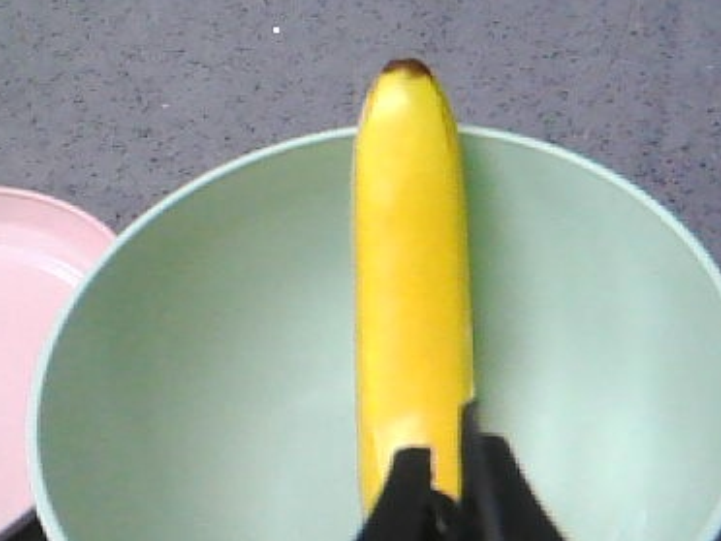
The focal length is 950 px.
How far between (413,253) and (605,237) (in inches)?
2.62

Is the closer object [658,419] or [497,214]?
[658,419]

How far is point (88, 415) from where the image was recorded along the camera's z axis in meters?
0.287

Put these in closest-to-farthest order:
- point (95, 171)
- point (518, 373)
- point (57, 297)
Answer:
point (518, 373) < point (57, 297) < point (95, 171)

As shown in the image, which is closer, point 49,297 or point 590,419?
point 590,419

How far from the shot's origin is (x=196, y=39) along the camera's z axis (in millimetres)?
553

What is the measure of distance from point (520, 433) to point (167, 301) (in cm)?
13.0

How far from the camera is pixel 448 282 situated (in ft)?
1.003

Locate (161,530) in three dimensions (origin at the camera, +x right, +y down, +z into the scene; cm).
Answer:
(-5.8, 7.6, 28.9)

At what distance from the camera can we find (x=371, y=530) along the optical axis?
0.301 ft

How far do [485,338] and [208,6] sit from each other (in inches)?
12.62

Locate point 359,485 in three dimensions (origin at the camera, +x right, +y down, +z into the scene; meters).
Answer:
(0.000, 0.074, 0.331)

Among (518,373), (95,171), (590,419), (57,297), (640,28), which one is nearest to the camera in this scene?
(590,419)

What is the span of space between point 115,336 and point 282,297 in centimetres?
6.9

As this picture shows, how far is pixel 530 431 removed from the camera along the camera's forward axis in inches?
13.24

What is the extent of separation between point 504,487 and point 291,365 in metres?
0.258

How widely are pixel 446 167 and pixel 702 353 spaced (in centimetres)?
9.7

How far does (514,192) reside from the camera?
12.91 inches

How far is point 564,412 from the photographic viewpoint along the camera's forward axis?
0.332m

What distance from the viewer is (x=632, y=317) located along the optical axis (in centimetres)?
31.2

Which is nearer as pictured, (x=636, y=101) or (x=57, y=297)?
(x=57, y=297)

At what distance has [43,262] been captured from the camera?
42.6 cm

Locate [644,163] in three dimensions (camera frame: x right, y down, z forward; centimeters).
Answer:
(13.7, -5.1, 45.1)
